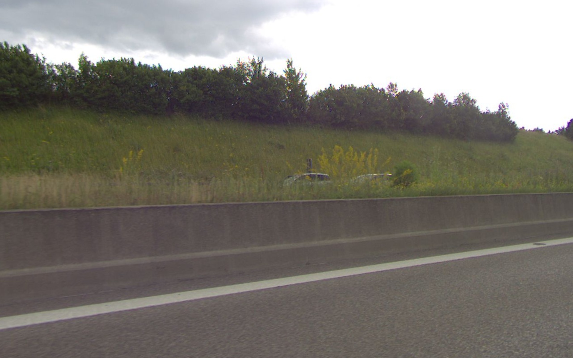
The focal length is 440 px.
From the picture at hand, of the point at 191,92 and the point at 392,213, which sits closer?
the point at 392,213

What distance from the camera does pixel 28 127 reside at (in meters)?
31.7

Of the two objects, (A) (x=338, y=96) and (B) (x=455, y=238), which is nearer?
(B) (x=455, y=238)

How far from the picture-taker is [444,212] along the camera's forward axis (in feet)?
29.2

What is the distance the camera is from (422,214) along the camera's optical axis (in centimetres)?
856

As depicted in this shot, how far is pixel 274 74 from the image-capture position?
49.1m

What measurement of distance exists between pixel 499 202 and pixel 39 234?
29.9 feet

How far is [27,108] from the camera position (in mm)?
34363

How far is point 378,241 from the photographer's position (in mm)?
7692

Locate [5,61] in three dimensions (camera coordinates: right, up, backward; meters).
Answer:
(-22.99, 9.25, -33.27)

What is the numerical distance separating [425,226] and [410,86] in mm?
63439

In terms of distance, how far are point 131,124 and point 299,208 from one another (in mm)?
34566

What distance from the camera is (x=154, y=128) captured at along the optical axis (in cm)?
3889

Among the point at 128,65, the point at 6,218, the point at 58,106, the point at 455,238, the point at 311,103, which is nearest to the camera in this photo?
the point at 6,218

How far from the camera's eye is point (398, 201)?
26.7ft

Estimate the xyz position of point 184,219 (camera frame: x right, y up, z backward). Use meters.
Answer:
(-1.34, -0.51, -5.67)

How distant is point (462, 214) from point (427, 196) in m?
1.12

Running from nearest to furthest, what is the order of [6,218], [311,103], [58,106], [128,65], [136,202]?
[6,218]
[136,202]
[58,106]
[128,65]
[311,103]

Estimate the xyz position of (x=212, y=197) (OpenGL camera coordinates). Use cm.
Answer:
(-109, -26, -632)

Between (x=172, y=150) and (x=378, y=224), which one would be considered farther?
(x=172, y=150)

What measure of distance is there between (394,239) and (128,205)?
4679mm

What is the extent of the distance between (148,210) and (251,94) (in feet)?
141

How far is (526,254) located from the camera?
26.5 feet
